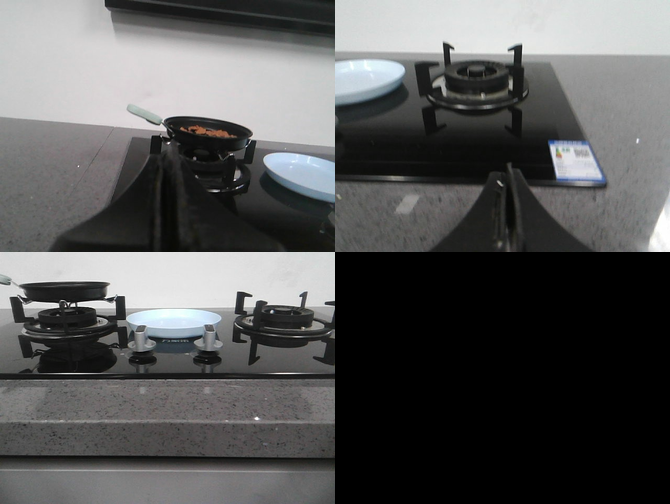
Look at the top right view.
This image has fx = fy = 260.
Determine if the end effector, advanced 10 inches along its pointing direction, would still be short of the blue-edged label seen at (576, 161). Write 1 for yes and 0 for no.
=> 0
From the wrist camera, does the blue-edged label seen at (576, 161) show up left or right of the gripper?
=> right
